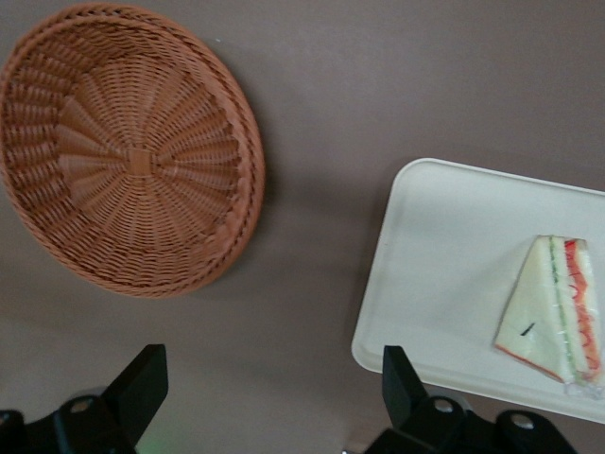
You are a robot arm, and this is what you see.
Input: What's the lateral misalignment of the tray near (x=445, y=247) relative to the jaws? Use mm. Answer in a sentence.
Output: The lateral shift required before the jaws line up with the tray near (x=445, y=247) is 169 mm right.
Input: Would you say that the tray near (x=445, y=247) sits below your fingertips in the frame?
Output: No.
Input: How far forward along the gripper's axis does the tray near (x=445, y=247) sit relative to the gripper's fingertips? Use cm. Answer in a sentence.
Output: Projected onto the approach axis, the distance from the fingertips to the tray near (x=445, y=247) comes to 24.3 cm.
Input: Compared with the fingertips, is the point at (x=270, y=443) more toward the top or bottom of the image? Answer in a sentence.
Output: The point at (x=270, y=443) is closer to the bottom edge than the fingertips.
